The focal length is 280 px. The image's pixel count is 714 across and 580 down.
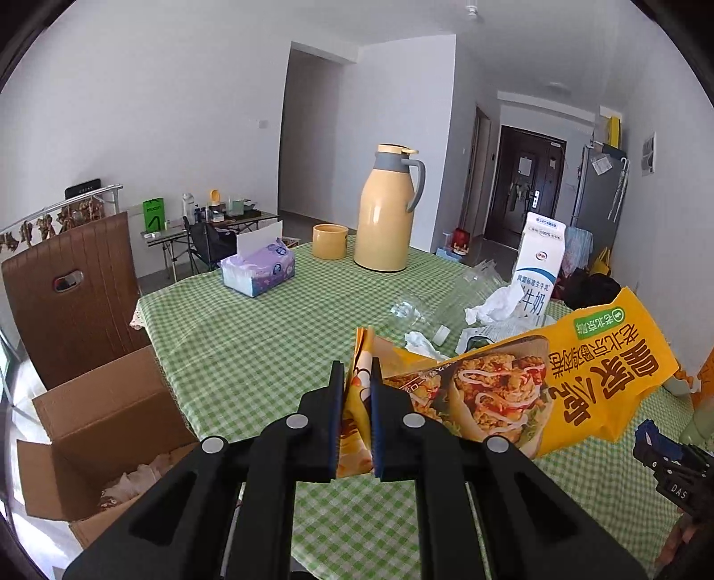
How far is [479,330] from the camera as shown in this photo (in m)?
0.365

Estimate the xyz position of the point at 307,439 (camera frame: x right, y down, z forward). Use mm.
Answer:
(-14, 41, 72)

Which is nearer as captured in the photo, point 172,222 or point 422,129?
point 172,222

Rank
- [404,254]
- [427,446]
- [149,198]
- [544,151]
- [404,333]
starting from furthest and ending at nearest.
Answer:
1. [544,151]
2. [149,198]
3. [404,254]
4. [404,333]
5. [427,446]

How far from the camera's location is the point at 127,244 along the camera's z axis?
0.480 meters

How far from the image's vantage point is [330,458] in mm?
65

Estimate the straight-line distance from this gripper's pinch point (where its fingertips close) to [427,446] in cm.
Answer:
6.9

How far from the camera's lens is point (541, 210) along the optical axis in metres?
3.814

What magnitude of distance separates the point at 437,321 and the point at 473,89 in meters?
3.620

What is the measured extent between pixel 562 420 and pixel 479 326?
30.2 centimetres

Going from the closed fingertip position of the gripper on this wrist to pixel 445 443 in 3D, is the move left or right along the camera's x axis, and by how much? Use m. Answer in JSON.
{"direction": "right", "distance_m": 0.026}

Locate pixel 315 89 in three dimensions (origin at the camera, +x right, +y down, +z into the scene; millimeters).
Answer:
(-562, -3063, 3130)

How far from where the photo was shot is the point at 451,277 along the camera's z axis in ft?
2.329

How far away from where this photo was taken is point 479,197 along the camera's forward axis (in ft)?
12.848

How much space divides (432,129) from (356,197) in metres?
1.336

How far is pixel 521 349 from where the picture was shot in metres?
0.123

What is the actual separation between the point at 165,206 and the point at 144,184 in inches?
11.89

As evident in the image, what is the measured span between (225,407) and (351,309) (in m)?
0.294

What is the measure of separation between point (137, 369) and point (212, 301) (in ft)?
0.665

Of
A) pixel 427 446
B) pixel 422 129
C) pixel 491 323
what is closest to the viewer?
pixel 427 446

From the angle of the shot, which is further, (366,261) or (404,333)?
(366,261)

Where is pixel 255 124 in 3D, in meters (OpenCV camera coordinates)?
(-0.989, -1.746, 2.211)

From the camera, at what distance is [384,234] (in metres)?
0.636

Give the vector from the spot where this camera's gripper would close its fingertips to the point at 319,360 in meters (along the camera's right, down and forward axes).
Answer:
(-0.049, 0.052, 0.252)

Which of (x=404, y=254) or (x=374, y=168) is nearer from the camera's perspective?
(x=374, y=168)

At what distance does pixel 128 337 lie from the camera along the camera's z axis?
51.2 cm

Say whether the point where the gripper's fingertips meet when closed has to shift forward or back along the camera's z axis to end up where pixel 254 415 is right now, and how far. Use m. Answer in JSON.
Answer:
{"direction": "forward", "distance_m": 0.155}
